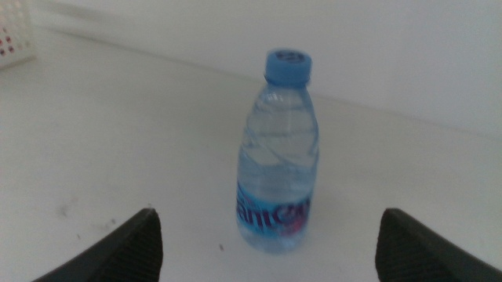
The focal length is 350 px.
The bottle, relative to the gripper: left side or right side? -> It's right for the bottle.
Determine the axial distance between the fingertips and the bottle. (in cm) A rough figure will do. -> That'd be 14 cm.
